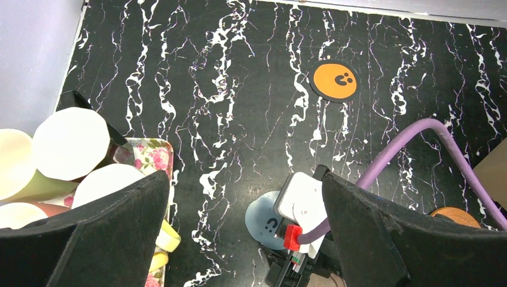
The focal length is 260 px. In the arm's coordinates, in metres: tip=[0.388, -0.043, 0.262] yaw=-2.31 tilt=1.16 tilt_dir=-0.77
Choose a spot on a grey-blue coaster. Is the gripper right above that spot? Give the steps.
Grey-blue coaster: pixel (263, 220)
Where the gripper would land: (237, 204)
Error right in the image ≈ 0.036 m
Error up in the image ≈ -0.024 m
Image right, in the arm's axes = (cos(yaw), sin(yaw)) = (cos(-2.31), sin(-2.31)) = (-0.674, -0.739)
Image up, in the arm's axes = (-sin(yaw), cos(yaw)) = (0.739, -0.674)
Move = error right · image right + error up · image up = 0.036 · (-0.674, -0.739) + (-0.024) · (0.739, -0.674) = (-0.042, -0.010) m
New position = tip + move = (0.388, -0.043) + (-0.042, -0.010) = (0.346, -0.053) m
Length of the move = √((-0.042)² + (-0.010)²) = 0.043 m
Lined up (within 0.02 m)? 0.043 ≥ 0.02, so no
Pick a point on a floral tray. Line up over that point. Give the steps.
Floral tray: pixel (153, 155)
Where the gripper would land: (237, 204)
Error right in the image ≈ -0.129 m
Error up in the image ≈ 0.073 m
Image right, in the arm's axes = (cos(yaw), sin(yaw)) = (cos(-2.31), sin(-2.31)) = (-0.674, -0.739)
Image up, in the arm's axes = (-sin(yaw), cos(yaw)) = (0.739, -0.674)
Move = error right · image right + error up · image up = -0.129 · (-0.674, -0.739) + 0.073 · (0.739, -0.674) = (0.141, 0.046) m
New position = tip + move = (0.388, -0.043) + (0.141, 0.046) = (0.529, 0.003) m
Length of the move = √(0.141² + 0.046²) = 0.148 m
Lined up already (within 0.02 m)? 0.148 ≥ 0.02, so no
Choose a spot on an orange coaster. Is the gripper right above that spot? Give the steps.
Orange coaster: pixel (458, 215)
Where the gripper would land: (237, 204)
Error right in the image ≈ 0.334 m
Error up in the image ≈ -0.018 m
Image right, in the arm's axes = (cos(yaw), sin(yaw)) = (cos(-2.31), sin(-2.31)) = (-0.674, -0.739)
Image up, in the arm's axes = (-sin(yaw), cos(yaw)) = (0.739, -0.674)
Move = error right · image right + error up · image up = 0.334 · (-0.674, -0.739) + (-0.018) · (0.739, -0.674) = (-0.238, -0.235) m
New position = tip + move = (0.388, -0.043) + (-0.238, -0.235) = (0.150, -0.278) m
Length of the move = √((-0.238)² + (-0.235)²) = 0.334 m
Lined up (within 0.02 m)? 0.334 ≥ 0.02, so no
